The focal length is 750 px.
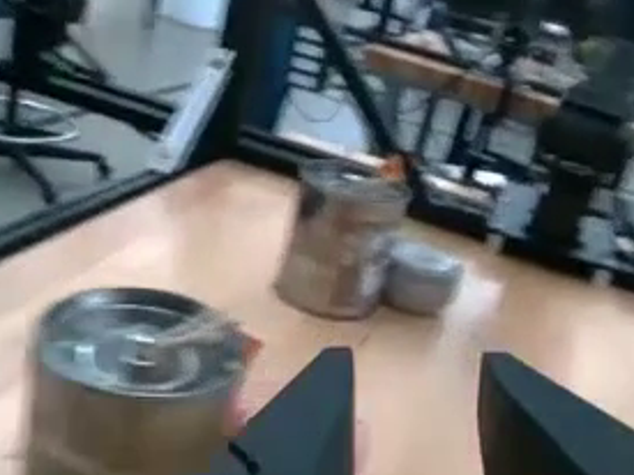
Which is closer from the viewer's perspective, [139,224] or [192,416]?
[192,416]

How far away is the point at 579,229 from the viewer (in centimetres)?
72.3

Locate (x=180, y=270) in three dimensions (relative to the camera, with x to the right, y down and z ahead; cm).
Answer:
(-9.4, 2.4, 53.1)

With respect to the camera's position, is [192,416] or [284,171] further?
[284,171]

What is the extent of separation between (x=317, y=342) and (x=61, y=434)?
24.4 centimetres

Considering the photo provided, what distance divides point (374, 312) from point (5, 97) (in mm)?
2727

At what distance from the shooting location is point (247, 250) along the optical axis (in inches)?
23.27

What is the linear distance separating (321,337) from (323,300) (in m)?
0.03

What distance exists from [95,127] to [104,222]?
9.393 feet

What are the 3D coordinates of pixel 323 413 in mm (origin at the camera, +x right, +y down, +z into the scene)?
(1, 19, 82)

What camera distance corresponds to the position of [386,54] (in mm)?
1974

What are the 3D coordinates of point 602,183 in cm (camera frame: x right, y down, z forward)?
(27.2, -5.1, 69.8)

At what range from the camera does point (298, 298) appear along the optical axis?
20.31 inches

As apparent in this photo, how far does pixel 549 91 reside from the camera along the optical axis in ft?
6.41

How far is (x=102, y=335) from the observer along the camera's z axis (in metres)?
0.27

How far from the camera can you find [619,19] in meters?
0.44

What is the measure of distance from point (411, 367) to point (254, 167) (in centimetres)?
37.1

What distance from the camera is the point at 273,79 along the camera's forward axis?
87.3cm

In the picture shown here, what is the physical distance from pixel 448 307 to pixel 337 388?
1.625ft

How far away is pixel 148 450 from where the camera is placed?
252 mm

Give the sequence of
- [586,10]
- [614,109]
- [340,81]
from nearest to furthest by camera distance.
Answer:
[586,10] < [614,109] < [340,81]

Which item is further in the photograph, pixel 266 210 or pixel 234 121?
pixel 234 121

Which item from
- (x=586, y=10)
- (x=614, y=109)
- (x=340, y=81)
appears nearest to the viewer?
(x=586, y=10)
